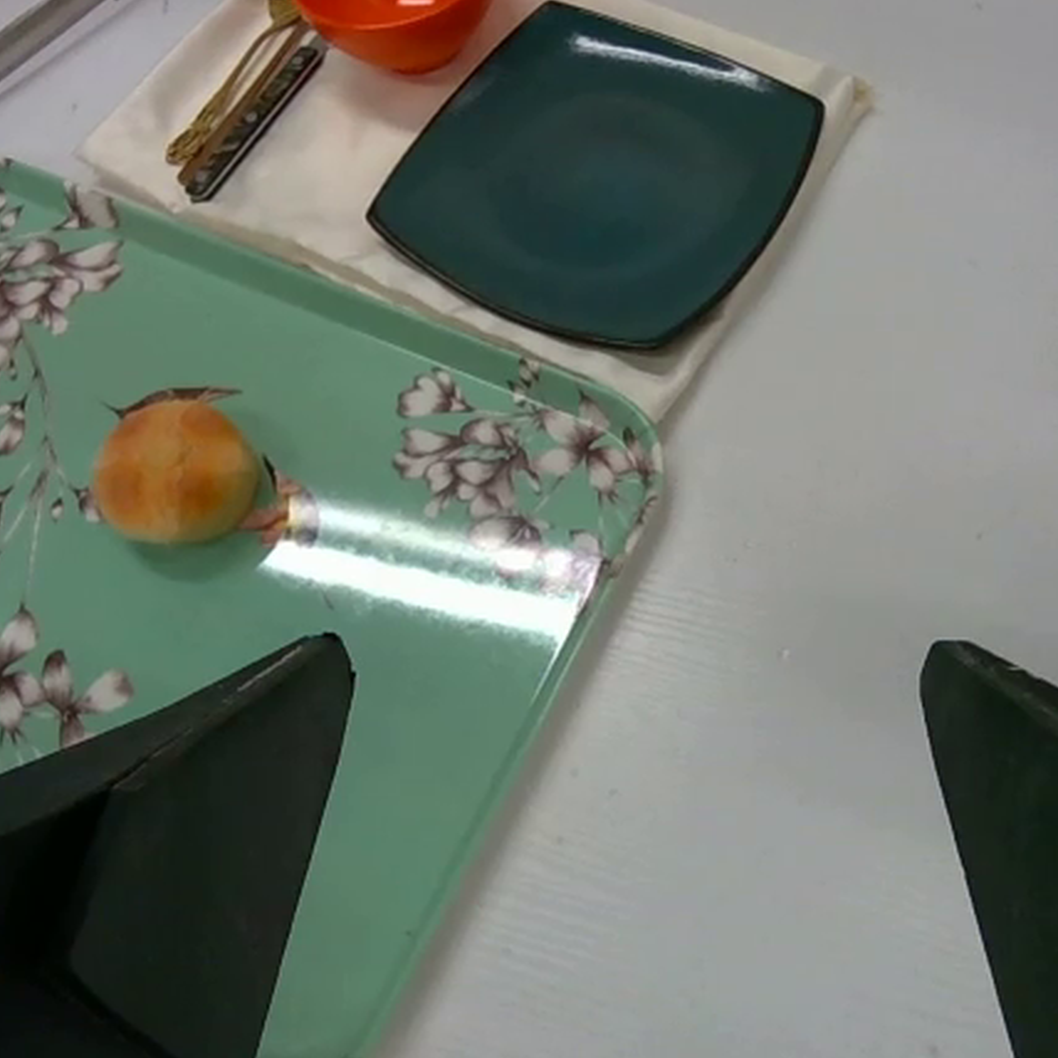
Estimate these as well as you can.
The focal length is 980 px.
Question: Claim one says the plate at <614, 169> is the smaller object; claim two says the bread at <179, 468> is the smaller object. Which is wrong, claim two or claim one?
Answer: claim one

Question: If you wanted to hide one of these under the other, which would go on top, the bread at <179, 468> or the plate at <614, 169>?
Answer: the plate

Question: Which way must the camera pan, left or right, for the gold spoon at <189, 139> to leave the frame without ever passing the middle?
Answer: right

